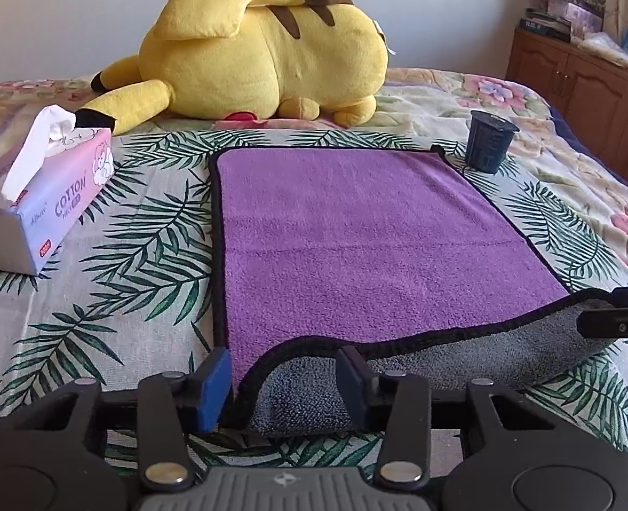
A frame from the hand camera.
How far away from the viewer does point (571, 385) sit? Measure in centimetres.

21.3 centimetres.

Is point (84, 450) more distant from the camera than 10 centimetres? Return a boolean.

False

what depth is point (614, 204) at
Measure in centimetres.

54.2 centimetres.

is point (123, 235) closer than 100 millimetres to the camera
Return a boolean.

False

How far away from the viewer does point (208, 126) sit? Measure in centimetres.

50.7 centimetres.

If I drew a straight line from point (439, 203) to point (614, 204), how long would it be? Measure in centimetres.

43.9 centimetres.

